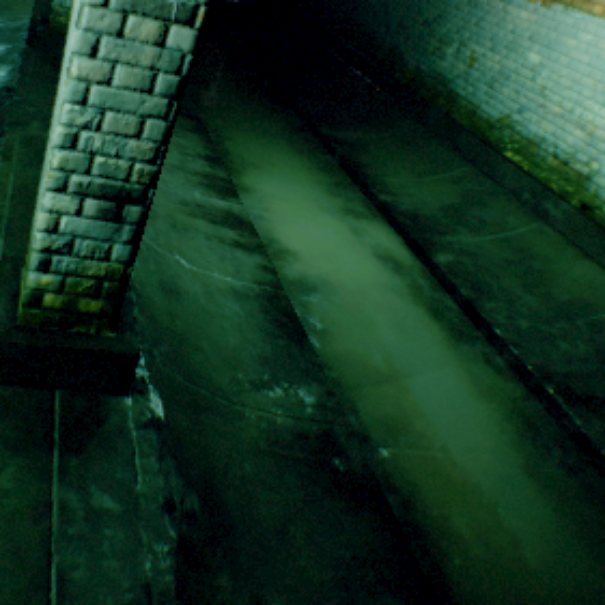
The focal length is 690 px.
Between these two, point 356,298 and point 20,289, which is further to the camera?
point 356,298

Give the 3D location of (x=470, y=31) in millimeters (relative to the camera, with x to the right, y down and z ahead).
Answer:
(2042, -3364, 8439)

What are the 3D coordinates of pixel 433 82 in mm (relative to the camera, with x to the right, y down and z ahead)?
(1693, -2919, 9071)

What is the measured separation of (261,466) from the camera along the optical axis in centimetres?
348

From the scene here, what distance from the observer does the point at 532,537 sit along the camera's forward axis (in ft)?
13.5

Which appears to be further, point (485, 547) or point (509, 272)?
point (509, 272)

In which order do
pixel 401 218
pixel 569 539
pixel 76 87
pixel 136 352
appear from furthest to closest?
pixel 401 218
pixel 569 539
pixel 136 352
pixel 76 87

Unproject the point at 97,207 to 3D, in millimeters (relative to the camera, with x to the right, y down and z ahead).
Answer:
(-805, -370, 2599)

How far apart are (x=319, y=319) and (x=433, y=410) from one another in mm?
938

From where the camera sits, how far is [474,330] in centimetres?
579

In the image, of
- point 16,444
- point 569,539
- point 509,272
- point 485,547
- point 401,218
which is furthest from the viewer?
point 401,218

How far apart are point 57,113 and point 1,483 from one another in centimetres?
136

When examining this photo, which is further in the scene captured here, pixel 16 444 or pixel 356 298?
pixel 356 298

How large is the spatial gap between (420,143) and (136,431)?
21.4 ft

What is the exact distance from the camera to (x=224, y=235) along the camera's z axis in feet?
17.5

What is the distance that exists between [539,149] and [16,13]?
21.2ft

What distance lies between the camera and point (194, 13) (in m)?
2.25

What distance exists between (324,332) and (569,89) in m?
3.96

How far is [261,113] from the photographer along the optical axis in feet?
29.1

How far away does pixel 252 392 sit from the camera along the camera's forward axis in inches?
154

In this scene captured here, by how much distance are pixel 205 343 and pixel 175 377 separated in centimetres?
56

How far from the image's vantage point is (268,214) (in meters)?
6.29

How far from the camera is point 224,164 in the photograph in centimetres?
695
